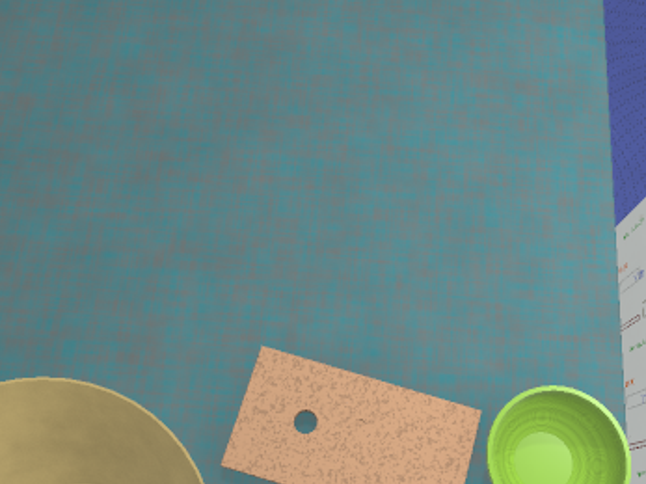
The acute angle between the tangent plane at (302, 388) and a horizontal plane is 0°.
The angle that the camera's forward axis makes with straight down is 23°.
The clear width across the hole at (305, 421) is 20 mm.
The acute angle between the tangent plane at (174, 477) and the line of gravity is 32°.
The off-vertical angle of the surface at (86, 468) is 33°.
